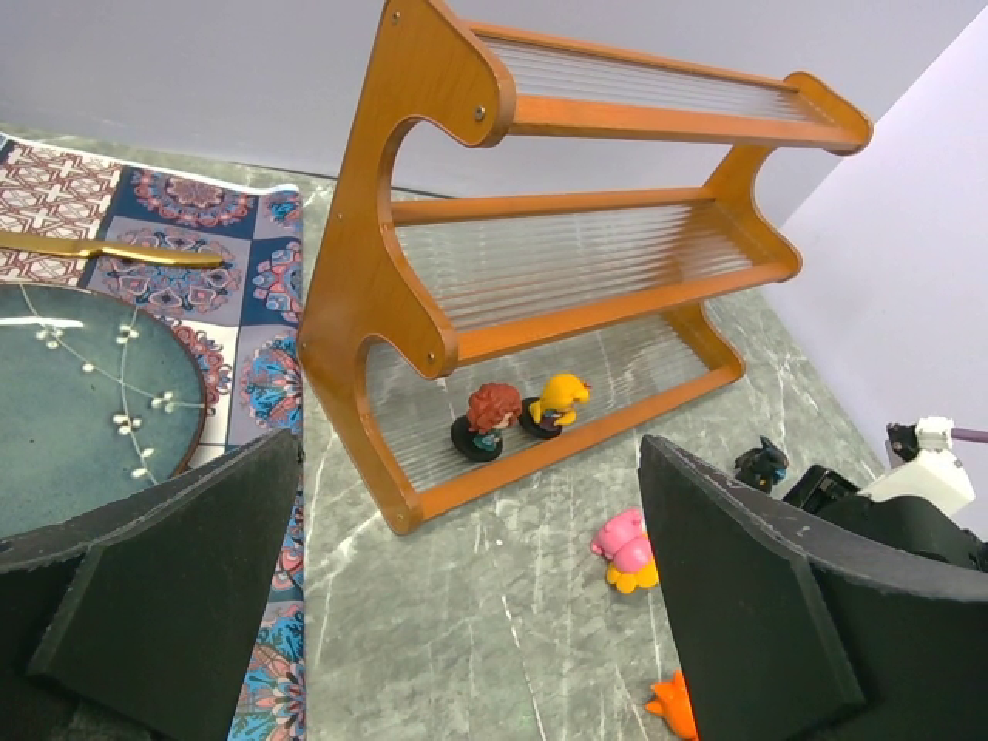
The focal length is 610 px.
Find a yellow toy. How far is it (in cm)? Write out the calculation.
Pixel: (544, 417)
Edges: (525, 430), (583, 382)
Apparent size = √((583 - 525)² + (430 - 382)²) = 75 px
True size ≈ 6.8 cm
Depth = focal length × true size / apparent size = 610 × 6.8 / 75 = 55.3 cm
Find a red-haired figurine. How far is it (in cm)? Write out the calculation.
Pixel: (496, 402)
Edges: (467, 457), (504, 383)
Apparent size = √((504 - 467)² + (457 - 383)²) = 83 px
True size ≈ 6.9 cm
Depth = focal length × true size / apparent size = 610 × 6.9 / 83 = 50.7 cm
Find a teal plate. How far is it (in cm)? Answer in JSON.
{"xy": [101, 386], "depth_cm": 41.9}
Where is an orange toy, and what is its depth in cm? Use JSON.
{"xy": [670, 703], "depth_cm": 42.6}
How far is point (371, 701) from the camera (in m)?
0.373
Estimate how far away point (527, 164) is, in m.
0.769
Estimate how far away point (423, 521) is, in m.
0.443
